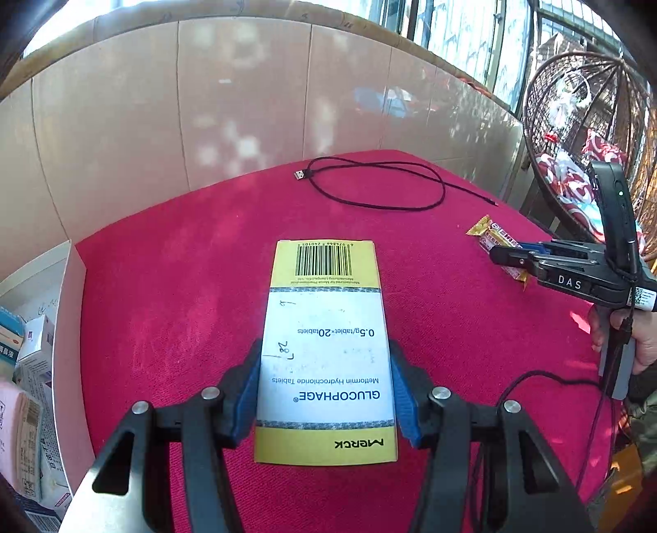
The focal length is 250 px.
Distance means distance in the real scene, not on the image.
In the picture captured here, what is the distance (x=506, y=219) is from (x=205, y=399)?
0.450m

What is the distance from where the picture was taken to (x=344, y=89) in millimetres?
352

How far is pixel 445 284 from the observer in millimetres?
217

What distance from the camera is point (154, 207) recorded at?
27.5 cm

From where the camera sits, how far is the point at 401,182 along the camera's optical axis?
0.370 meters

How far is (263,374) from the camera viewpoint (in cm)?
9.8

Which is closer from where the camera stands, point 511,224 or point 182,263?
point 182,263

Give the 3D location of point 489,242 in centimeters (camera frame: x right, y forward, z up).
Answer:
(16.6, 21.7, 3.6)

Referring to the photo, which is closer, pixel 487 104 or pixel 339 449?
pixel 339 449

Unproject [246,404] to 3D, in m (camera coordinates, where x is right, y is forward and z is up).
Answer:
(-0.028, 0.080, -0.045)

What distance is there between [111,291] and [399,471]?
26.9 cm

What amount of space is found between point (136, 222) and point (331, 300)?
11.21 inches

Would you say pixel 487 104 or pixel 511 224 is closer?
pixel 511 224

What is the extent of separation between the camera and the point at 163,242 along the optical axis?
227mm

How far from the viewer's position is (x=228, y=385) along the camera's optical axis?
3.28 inches

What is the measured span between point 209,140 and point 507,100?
176.3 cm

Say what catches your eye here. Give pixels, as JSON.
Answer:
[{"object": "thin black cord", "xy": [554, 377]}, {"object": "wicker chair", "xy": [575, 123]}, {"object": "white tray", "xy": [68, 328]}]

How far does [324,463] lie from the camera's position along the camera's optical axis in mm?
76
